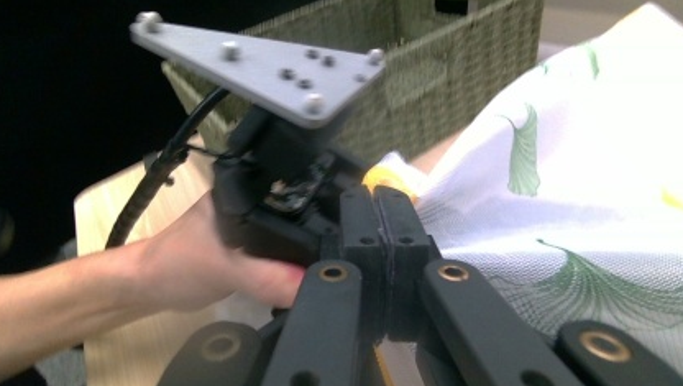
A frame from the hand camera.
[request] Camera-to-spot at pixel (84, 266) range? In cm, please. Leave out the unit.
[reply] 21.1
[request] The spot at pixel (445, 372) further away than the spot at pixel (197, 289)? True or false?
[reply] false
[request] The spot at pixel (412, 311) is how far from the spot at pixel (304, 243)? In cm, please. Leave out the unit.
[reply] 8.0
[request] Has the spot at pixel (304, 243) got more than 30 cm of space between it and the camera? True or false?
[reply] false
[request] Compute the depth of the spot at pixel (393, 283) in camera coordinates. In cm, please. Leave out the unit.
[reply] 8.0
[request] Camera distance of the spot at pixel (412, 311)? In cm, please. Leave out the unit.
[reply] 8.1
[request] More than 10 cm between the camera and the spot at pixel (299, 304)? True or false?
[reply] false
